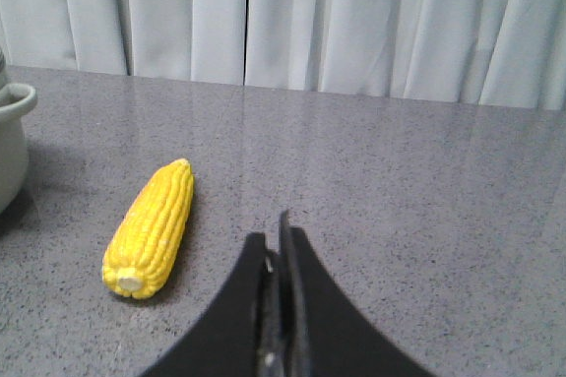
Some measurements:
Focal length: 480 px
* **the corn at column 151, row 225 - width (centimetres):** 5
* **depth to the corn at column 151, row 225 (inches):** 15
